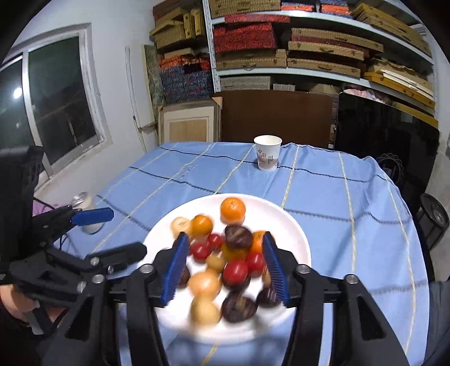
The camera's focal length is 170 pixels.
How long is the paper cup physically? 101 mm
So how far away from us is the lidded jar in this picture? 295 mm
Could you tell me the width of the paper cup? 61 mm
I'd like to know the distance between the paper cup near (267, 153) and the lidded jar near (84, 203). 462 mm
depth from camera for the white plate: 252 mm
